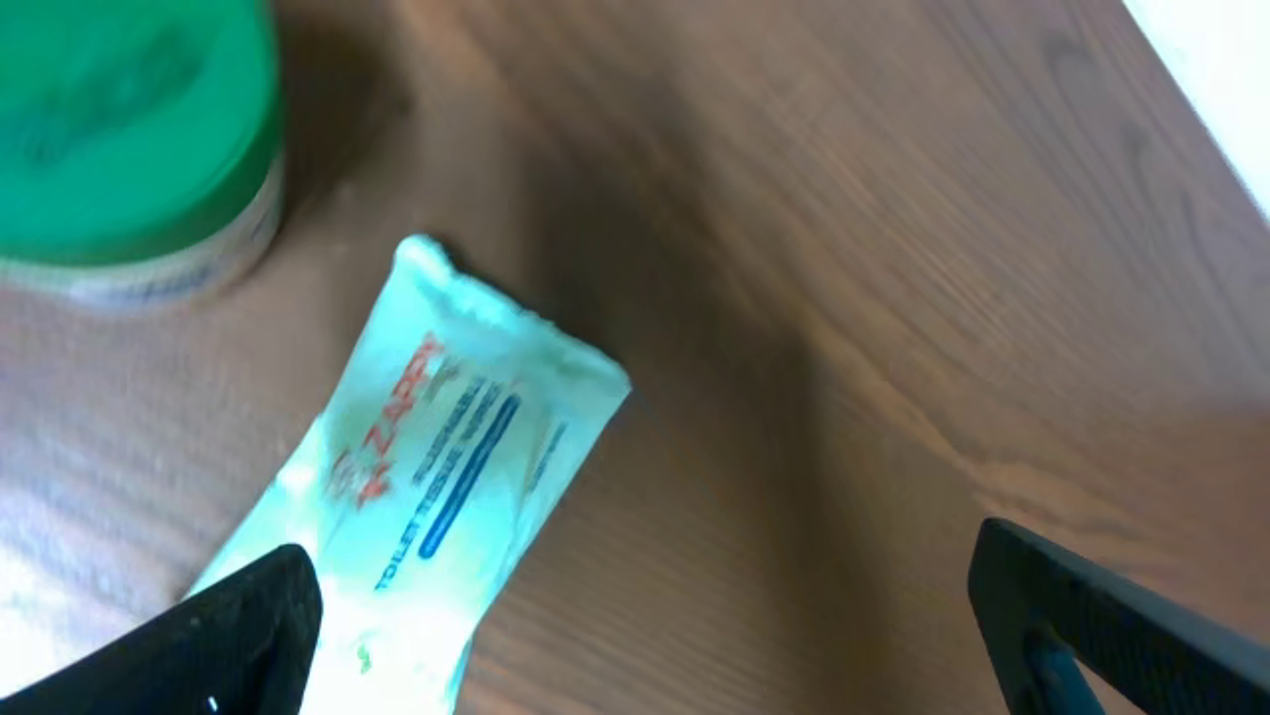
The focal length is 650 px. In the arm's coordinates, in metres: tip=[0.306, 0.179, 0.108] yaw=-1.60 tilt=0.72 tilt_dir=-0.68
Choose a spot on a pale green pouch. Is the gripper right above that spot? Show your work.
Pale green pouch: at (411, 495)
Going straight down, the gripper lands at: (468, 518)
Gap right in the image ≈ -0.015 m
Gap up in the image ≈ 0.008 m
Image right, in the arm's axes = (cos(yaw), sin(yaw)) = (cos(-1.60), sin(-1.60)) = (-0.029, -1.000)
Image up, in the arm's axes = (-sin(yaw), cos(yaw)) = (1.000, -0.029)
Move = gap right × image right + gap up × image up = -0.015 × (-0.029, -1.000) + 0.008 × (1.000, -0.029) = (0.008, 0.015) m
Goal = tip + move = (0.306, 0.179) + (0.008, 0.015) = (0.314, 0.194) m
Length of the move = √(0.008² + 0.015²) = 0.017 m
Lined up (within 0.02 m)? 0.017 < 0.02, so yes
